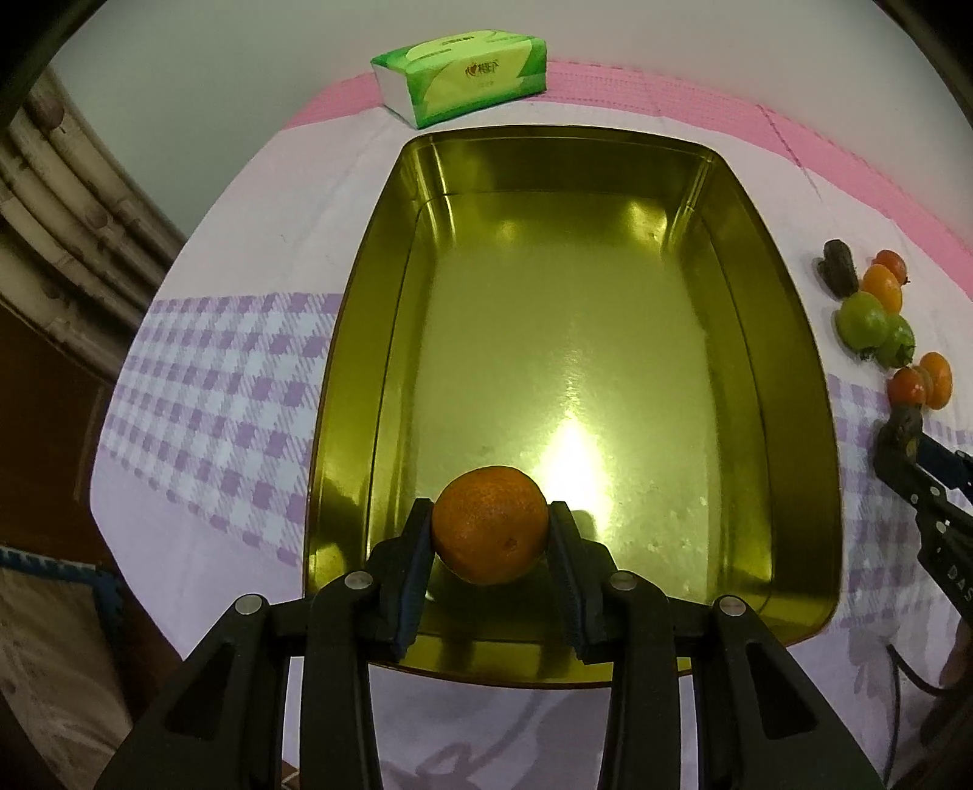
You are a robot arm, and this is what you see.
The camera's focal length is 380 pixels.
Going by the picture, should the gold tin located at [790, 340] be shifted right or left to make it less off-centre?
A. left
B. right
A
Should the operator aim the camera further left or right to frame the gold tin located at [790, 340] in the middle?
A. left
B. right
B
